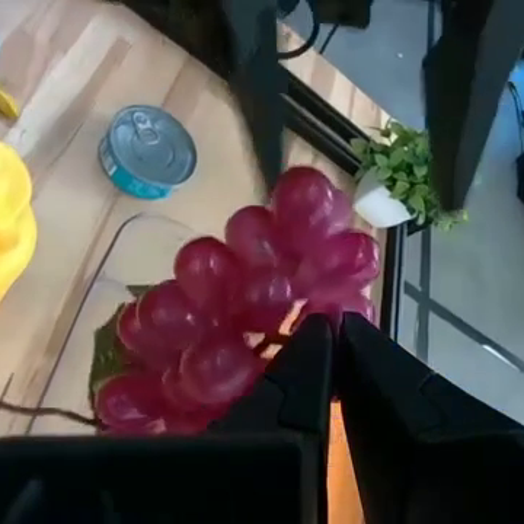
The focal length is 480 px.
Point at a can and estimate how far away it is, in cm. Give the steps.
Pixel: (146, 146)
Endpoints: (114, 121), (178, 184)
Size in pixels = √((178 − 114)² + (184 − 121)²) = 90 px
Actual size ≈ 7.8 cm
Depth = focal length × actual size ÷ size in pixels = 480 × 7.8 ÷ 90 = 41.6 cm
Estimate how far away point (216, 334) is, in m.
0.116
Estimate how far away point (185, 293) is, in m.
0.122
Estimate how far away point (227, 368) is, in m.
0.110
